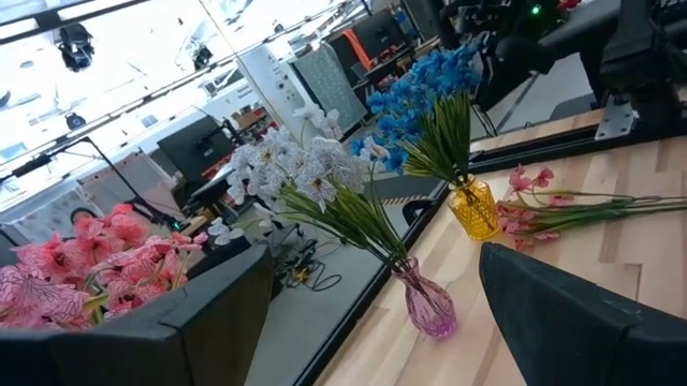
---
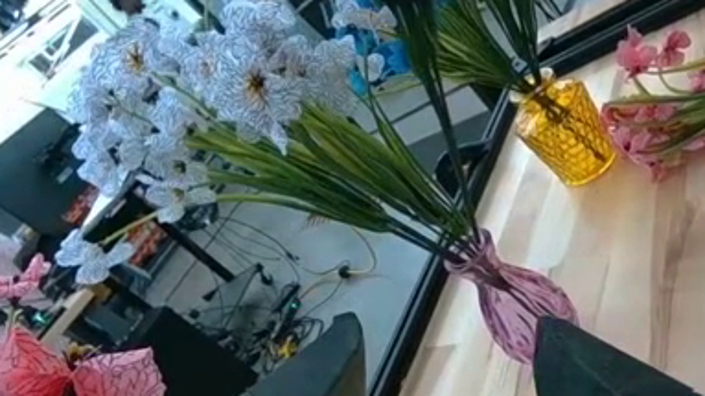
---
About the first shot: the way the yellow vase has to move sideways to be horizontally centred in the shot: left.
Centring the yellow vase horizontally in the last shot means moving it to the left.
